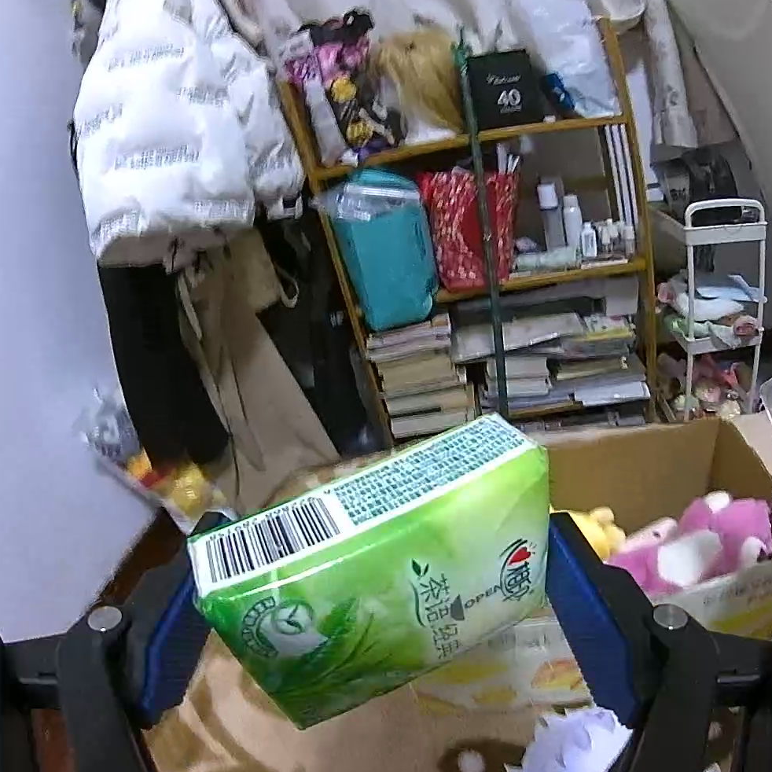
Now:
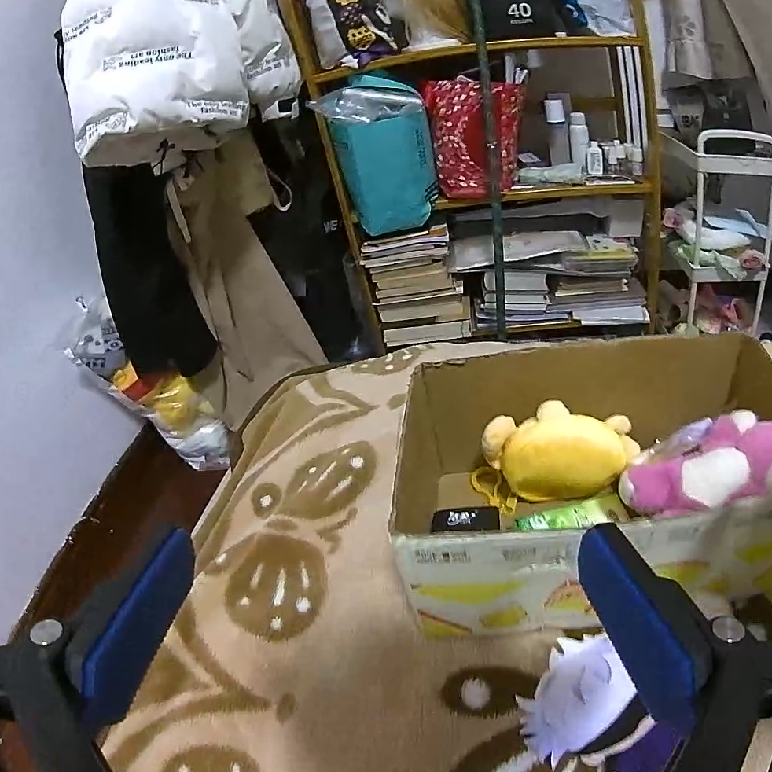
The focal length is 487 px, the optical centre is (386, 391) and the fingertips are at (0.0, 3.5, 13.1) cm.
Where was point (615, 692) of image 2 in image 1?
[594, 757]
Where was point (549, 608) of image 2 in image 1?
[536, 687]
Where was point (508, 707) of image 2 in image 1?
out of view
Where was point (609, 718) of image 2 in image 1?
out of view
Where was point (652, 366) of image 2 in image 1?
[635, 457]
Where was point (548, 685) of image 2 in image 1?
[534, 754]
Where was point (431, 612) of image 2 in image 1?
[429, 692]
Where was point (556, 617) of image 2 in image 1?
[543, 695]
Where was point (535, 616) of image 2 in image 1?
[524, 694]
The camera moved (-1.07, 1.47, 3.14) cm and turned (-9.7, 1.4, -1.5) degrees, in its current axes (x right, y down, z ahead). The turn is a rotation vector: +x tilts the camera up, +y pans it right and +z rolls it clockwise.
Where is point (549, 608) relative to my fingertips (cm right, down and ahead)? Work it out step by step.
Same point in image 1: (536, 687)
Lens distortion: too large to triangulate
Depth ~ 23.8 cm
Right of the camera ~ 9.0 cm
Down from the camera ~ 12.0 cm
From the fingertips = (right, down, depth) - fingertips = (9.0, 12.0, 23.8) - (0.0, 3.5, 13.1) = (9.0, 8.5, 10.7) cm
Is that point where the fingertips would close? no
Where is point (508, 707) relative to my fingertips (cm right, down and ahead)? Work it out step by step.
Same point in image 1: out of view, so can't triangulate
Depth ~ 23.2 cm
Right of the camera ~ 7.0 cm
Down from the camera ~ 18.3 cm
From the fingertips = (right, down, depth) - fingertips = (7.0, 18.3, 23.2) - (0.0, 3.5, 13.1) = (7.0, 14.8, 10.1) cm
Is that point where the fingertips would close? no
